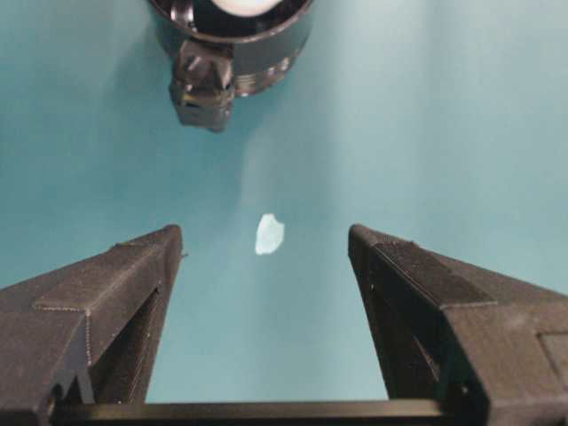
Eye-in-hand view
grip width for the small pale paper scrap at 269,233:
1.3cm
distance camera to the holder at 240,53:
21.3cm
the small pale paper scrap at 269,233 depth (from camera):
25.8cm
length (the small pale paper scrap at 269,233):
1.9cm
